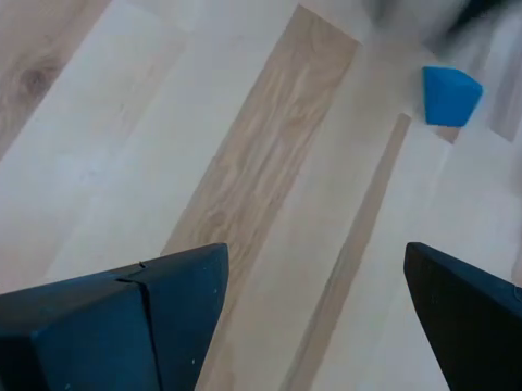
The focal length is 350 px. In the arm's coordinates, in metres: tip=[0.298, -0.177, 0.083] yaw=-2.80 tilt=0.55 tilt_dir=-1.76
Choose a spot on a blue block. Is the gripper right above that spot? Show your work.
Blue block: at (450, 93)
Where the gripper would land: (255, 251)
Offset right in the image ≈ 0.136 m
Offset up in the image ≈ 0.107 m
Image right, in the arm's axes = (cos(yaw), sin(yaw)) = (cos(-2.80), sin(-2.80)) = (-0.942, -0.335)
Image up, in the arm's axes = (-sin(yaw), cos(yaw)) = (0.335, -0.942)
Move = offset right * image right + offset up * image up = 0.136 * (-0.942, -0.335) + 0.107 * (0.335, -0.942) = (-0.092, -0.146) m
Goal = tip + move = (0.298, -0.177) + (-0.092, -0.146) = (0.206, -0.323) m
Distance to move = sqrt((-0.092)^2 + (-0.146)^2) = 0.173 m
Lined up (within 0.02 m)? 0.173 >= 0.02, so no
